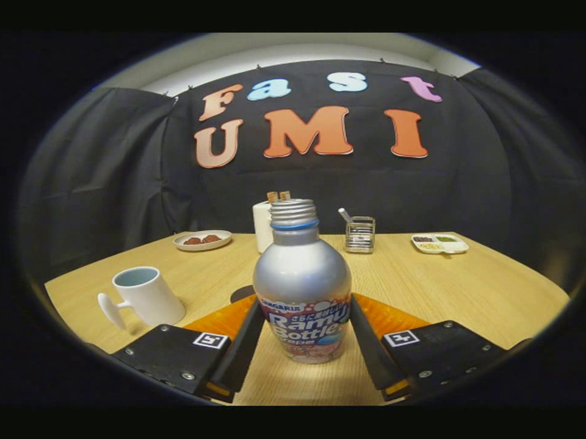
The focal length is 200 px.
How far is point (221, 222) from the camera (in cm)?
86.6
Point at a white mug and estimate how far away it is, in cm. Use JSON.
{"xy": [145, 297], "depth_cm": 15.0}
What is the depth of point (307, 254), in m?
0.109
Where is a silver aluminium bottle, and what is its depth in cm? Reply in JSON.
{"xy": [302, 286], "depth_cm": 10.1}
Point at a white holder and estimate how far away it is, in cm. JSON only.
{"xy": [262, 227], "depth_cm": 49.8}
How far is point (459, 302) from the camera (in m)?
0.214
